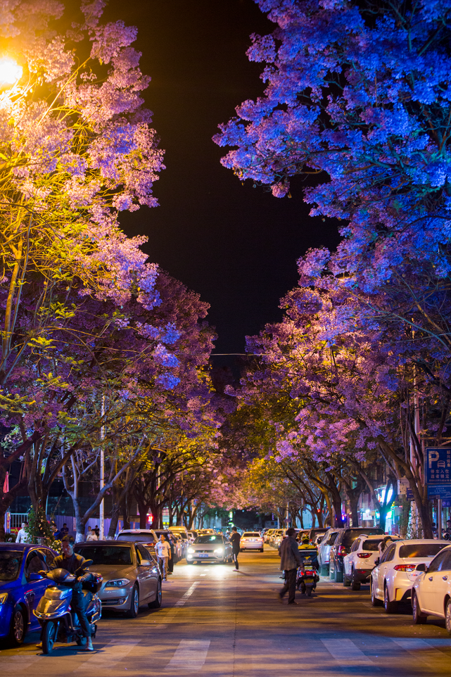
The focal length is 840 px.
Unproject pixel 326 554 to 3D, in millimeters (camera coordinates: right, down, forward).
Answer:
(3676, 7825, 30359)

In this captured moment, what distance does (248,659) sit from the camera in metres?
10.7

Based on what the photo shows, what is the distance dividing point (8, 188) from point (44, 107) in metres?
1.45

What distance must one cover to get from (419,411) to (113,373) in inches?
401

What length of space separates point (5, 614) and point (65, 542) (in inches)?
54.8

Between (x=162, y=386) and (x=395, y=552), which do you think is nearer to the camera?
(x=395, y=552)

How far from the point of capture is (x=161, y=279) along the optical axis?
2680cm

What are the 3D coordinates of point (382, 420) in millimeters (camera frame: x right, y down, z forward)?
(4937, 2579, 26328)

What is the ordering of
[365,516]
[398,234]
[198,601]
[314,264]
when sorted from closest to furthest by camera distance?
[398,234] < [314,264] < [198,601] < [365,516]

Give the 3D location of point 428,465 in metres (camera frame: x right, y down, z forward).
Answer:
(5.59, 3.49, 22.98)

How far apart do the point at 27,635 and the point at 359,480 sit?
130 feet

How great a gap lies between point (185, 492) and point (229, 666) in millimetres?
62476

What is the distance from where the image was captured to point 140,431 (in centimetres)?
2481

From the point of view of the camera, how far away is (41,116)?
1273 cm

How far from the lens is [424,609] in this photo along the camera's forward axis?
46.2ft

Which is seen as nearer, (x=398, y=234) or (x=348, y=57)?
(x=348, y=57)

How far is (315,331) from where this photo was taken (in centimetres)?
2719

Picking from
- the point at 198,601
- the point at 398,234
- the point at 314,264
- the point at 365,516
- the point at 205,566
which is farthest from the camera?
the point at 365,516

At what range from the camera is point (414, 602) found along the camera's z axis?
15.0 metres

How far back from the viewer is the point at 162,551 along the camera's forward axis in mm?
29234

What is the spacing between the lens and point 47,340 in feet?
47.4

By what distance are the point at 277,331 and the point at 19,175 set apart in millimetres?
18819

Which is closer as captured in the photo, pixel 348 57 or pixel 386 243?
pixel 348 57
